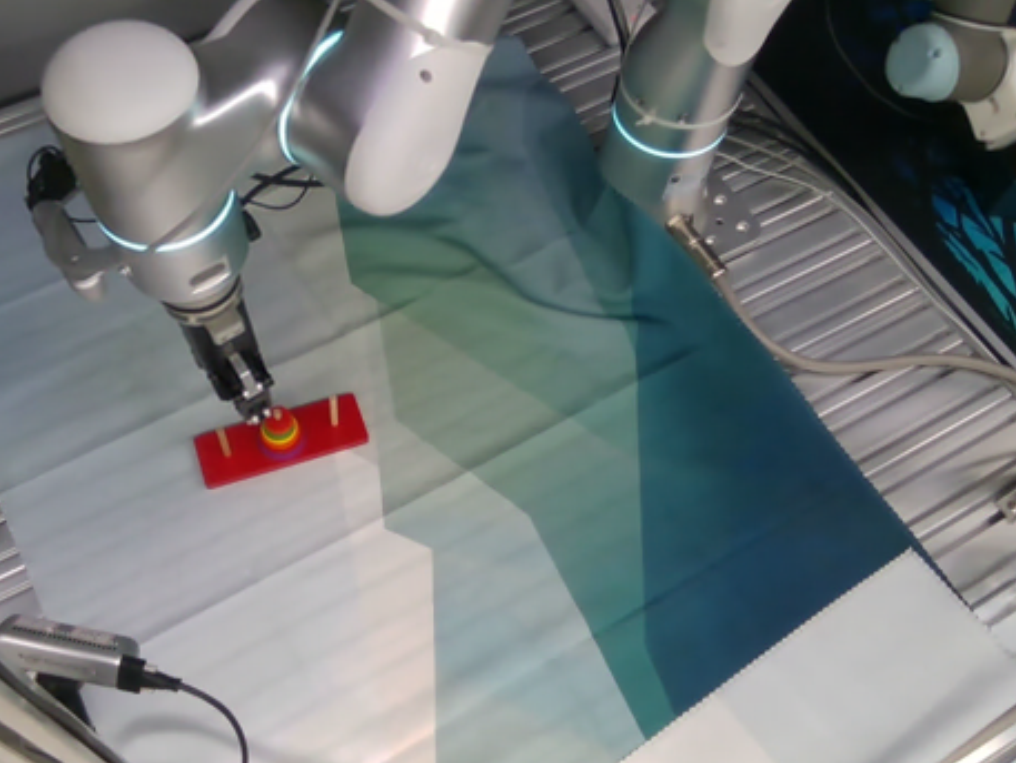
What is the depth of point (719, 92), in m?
1.012
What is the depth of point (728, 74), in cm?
99.3
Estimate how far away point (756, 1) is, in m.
0.902
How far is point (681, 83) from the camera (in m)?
1.000
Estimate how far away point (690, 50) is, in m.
0.965
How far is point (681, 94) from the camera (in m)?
1.012
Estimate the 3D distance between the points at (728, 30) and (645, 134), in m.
0.165
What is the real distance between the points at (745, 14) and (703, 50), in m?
0.055
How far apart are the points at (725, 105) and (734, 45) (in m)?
0.096
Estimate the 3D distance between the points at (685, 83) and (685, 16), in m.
0.075
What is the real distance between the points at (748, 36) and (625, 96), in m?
0.148
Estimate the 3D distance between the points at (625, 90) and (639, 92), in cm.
2.4
